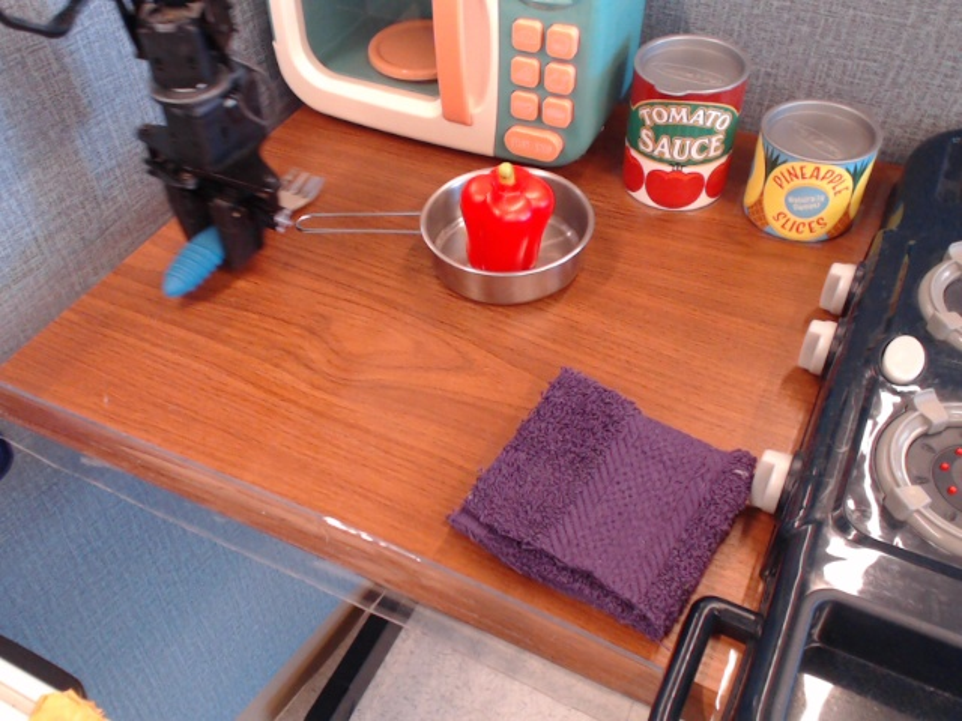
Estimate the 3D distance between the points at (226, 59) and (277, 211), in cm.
8.1
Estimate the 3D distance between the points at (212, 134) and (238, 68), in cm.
3.8
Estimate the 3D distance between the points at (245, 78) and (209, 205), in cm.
8.8
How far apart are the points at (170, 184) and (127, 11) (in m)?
0.102
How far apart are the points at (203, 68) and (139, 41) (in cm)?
3.5
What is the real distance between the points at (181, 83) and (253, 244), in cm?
10.7
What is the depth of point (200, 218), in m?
0.539
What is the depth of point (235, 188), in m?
0.500
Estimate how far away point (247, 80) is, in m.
0.486
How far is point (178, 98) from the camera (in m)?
0.458
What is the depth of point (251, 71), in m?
0.487
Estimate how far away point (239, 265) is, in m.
0.531
